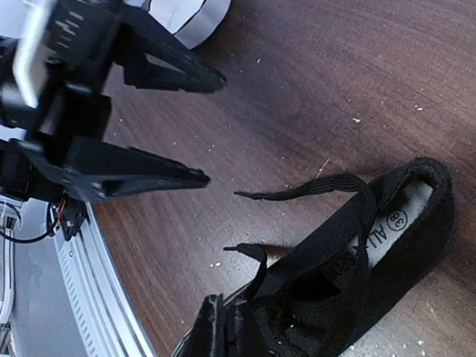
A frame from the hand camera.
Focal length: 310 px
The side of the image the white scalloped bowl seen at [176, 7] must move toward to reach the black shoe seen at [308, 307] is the right.
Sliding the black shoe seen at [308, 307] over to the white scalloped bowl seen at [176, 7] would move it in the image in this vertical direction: up.
